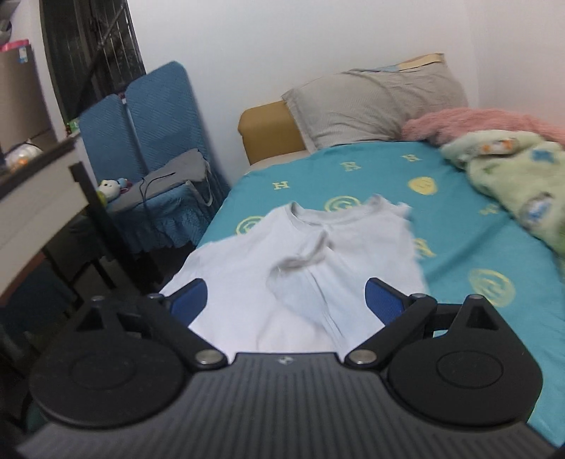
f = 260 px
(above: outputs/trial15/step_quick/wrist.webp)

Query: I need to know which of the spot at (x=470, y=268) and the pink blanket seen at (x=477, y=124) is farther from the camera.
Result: the pink blanket seen at (x=477, y=124)
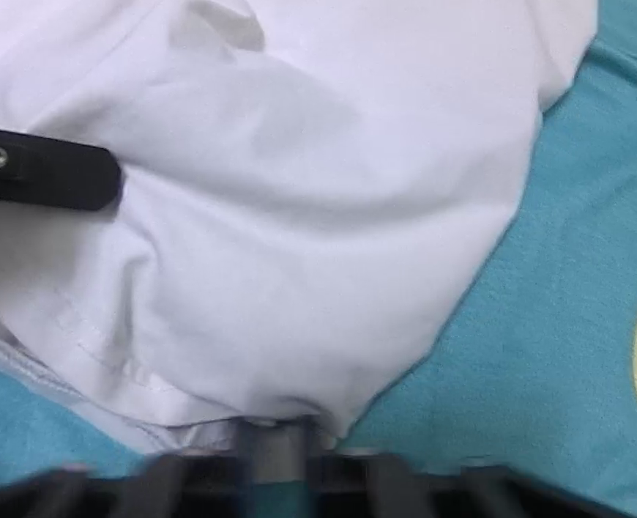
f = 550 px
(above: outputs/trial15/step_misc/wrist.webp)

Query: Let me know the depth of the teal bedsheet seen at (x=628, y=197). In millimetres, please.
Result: 216 millimetres
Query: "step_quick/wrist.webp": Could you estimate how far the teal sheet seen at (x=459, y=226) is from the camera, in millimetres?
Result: 409 millimetres
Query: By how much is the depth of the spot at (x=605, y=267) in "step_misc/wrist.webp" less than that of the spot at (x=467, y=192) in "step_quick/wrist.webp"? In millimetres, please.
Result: 282 millimetres
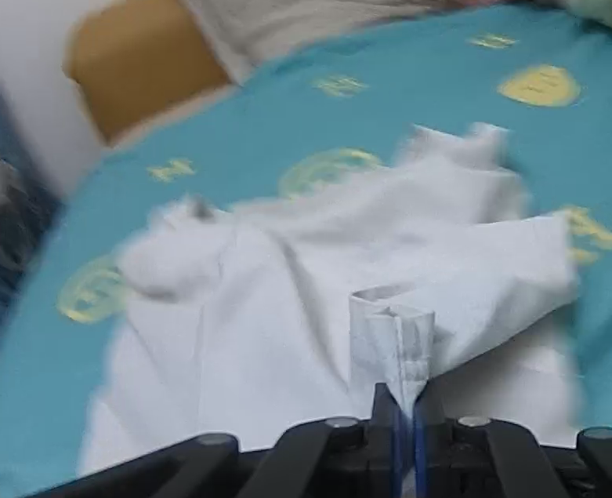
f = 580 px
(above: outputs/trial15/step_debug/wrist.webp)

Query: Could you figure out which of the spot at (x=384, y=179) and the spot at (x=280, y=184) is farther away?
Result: the spot at (x=280, y=184)
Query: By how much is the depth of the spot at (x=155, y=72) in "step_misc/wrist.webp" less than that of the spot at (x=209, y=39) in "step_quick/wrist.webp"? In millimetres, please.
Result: 754 millimetres
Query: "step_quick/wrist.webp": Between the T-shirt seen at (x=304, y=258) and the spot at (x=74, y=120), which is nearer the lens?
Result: the T-shirt seen at (x=304, y=258)
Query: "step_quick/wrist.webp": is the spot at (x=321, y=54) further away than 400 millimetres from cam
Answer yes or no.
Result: yes
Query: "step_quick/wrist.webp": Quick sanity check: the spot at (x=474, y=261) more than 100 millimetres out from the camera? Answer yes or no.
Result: yes
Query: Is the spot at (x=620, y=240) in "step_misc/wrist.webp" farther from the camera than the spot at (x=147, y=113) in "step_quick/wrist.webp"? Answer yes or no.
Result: no
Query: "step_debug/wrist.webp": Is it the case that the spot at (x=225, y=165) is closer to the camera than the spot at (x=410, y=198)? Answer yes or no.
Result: no
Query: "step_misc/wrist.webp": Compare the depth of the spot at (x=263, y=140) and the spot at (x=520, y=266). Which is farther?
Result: the spot at (x=520, y=266)
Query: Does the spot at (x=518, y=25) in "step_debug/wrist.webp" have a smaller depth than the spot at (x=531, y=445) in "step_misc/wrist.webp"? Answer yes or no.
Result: no
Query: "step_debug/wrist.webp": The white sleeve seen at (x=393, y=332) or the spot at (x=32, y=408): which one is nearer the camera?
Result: the white sleeve seen at (x=393, y=332)
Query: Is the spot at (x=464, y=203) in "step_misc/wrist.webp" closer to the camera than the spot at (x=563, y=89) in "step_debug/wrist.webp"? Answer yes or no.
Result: yes
